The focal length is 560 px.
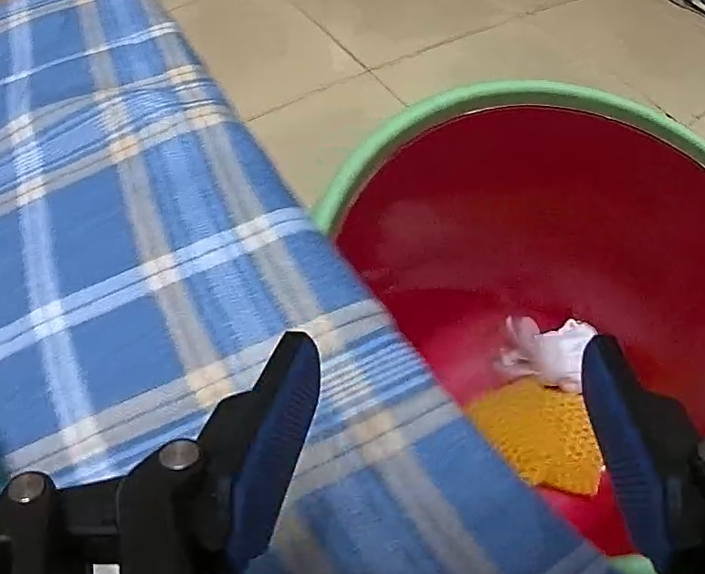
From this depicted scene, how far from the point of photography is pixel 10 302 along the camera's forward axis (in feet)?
0.613

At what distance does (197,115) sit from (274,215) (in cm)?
6.7

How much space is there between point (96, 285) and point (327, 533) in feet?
0.382

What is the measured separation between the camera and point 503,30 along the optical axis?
1210mm

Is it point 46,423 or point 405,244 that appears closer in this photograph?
point 46,423

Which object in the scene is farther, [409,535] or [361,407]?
[361,407]

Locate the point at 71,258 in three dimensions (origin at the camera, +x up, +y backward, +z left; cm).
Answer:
(0.7, -19.8, 10.9)

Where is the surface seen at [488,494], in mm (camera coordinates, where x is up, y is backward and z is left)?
(-62, -155, -37)

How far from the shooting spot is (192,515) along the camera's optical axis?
2.97 inches

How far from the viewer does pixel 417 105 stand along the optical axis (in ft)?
0.863

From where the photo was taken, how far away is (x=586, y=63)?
1.156 m

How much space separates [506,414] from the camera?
0.413m

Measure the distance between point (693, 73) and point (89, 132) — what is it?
56.16 inches

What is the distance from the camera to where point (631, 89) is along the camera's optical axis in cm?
110.8

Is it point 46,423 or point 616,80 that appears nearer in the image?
point 46,423

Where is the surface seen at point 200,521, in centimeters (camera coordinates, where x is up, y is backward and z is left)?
(-3.4, -7.5, 2.3)

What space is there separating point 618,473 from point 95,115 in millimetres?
248

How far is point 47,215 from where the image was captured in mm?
207

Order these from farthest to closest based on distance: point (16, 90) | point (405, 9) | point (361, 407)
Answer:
point (405, 9), point (16, 90), point (361, 407)

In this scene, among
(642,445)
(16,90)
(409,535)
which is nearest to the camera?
(642,445)

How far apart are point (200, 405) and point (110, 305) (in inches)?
2.01

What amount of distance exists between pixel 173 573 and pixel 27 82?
0.900ft

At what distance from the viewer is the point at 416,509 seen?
0.154m
